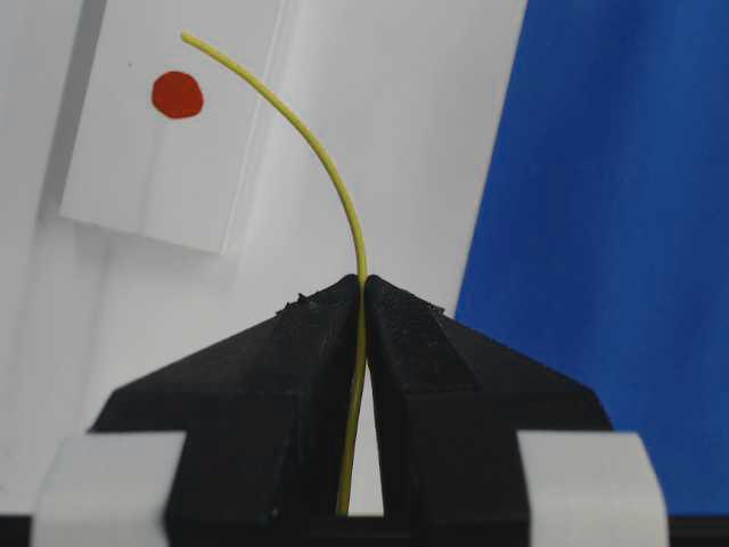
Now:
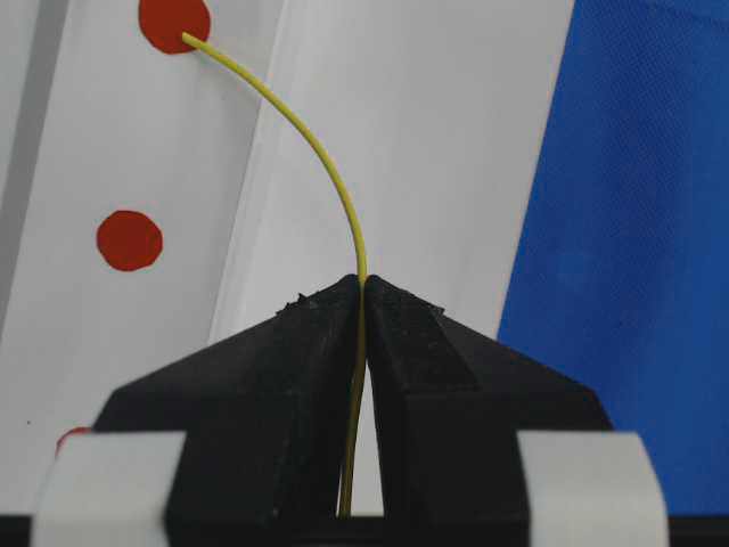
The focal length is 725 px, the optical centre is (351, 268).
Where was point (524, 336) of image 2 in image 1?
[537, 48]
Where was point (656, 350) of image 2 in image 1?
[649, 66]
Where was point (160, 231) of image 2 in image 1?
out of view
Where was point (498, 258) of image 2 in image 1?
out of view
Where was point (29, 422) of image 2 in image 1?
[130, 65]
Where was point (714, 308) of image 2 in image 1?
[697, 32]
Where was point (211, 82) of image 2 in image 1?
out of view
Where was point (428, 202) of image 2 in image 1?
out of view
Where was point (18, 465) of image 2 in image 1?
[120, 103]
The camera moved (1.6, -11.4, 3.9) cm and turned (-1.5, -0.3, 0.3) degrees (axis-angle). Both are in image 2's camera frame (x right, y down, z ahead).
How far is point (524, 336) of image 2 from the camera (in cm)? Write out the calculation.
Same point in image 1: (537, 48)
Lens distortion: small
Corrected for the turn = (537, 48) rotated by (1.5, 0.3, -0.3) degrees = (541, 26)
Parallax in y = 26 − 336 = -310 px
Pixels from centre = 26 − 268 = -242 px
Depth = (focal length × move down − pixels from centre × move ahead) / parallax = (725 × (-11.4) − (-242) × 3.9) / (-310) = (-8265 − (-943.8)) / (-310) = -7321.2 / (-310) = 23.6 cm
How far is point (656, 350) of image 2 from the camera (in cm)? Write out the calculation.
Same point in image 1: (649, 66)
Lens distortion: small
Corrected for the turn = (649, 66) rotated by (1.5, 0.3, -0.3) degrees = (655, 43)
Parallax in y = 43 − 350 = -307 px
Pixels from centre = 43 − 268 = -225 px
Depth = (focal length × move down − pixels from centre × move ahead) / parallax = (725 × (-11.4) − (-225) × 3.9) / (-307) = (-8265 − (-877.5)) / (-307) = -7387.5 / (-307) = 24.1 cm
